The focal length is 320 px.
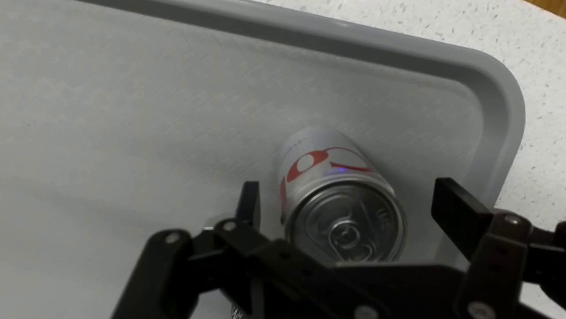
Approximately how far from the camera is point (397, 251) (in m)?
0.147

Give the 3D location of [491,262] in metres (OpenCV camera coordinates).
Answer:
(0.054, 0.028, 0.084)

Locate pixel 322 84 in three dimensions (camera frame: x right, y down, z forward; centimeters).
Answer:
(2.5, -4.9, 22.4)

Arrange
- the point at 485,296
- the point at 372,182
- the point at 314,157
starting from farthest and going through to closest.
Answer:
the point at 314,157 → the point at 372,182 → the point at 485,296

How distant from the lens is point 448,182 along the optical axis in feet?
0.494

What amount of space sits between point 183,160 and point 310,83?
10.7 cm

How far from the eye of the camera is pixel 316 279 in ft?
0.261

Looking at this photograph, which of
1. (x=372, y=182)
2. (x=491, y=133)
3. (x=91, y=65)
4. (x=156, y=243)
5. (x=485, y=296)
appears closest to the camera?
(x=485, y=296)

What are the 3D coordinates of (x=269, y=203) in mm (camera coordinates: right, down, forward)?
(-13, 37, 250)

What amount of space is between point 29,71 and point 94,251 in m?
0.138

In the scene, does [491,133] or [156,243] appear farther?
[491,133]

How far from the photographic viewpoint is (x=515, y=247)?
0.091 meters

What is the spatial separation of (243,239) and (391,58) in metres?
0.169

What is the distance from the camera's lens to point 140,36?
0.209 metres

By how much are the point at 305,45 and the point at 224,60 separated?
0.055m

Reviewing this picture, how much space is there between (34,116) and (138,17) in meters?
0.100

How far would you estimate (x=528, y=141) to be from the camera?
0.810 feet

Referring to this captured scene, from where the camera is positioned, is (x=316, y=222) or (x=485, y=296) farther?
(x=316, y=222)

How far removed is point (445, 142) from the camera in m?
0.242

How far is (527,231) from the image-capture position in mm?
106

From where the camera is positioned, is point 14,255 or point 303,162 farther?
point 14,255

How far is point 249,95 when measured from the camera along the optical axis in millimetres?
224

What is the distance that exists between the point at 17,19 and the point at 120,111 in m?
0.080
